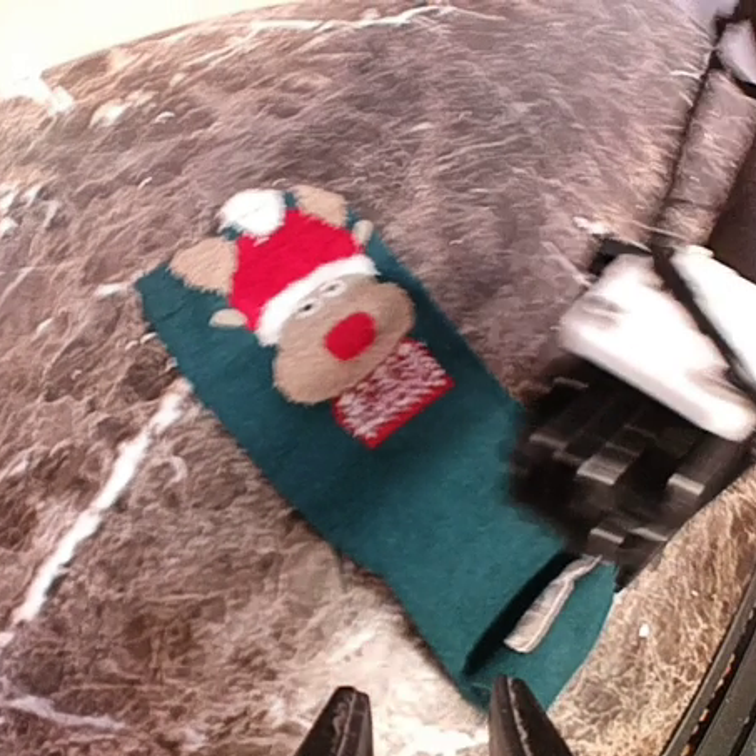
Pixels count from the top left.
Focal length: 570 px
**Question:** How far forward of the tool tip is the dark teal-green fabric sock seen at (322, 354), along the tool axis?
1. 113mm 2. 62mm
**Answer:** 1

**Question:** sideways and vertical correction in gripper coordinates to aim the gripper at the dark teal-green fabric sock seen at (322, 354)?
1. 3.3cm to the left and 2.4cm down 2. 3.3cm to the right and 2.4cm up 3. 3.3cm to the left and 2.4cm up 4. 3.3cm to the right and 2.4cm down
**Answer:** 3

